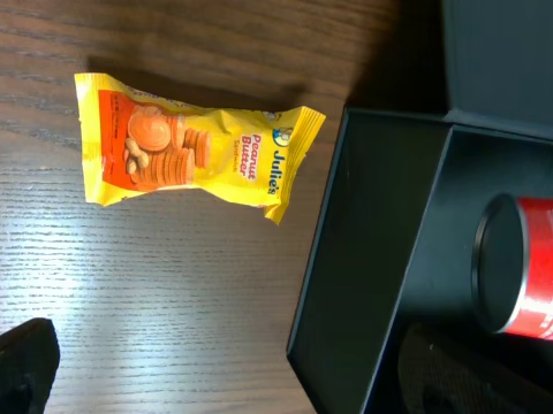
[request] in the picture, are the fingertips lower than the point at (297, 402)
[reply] No.
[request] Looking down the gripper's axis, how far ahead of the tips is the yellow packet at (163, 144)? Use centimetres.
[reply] 10.3 centimetres more.
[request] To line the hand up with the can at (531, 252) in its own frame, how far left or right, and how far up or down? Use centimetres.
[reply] You'd move 14.5 centimetres right and 2.3 centimetres down.
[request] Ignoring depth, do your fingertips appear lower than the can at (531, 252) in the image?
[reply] Yes.
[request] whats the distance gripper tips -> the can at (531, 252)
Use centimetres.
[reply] 16.5 centimetres.
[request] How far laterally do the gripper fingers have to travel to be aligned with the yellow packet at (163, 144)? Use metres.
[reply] 0.029 metres left.
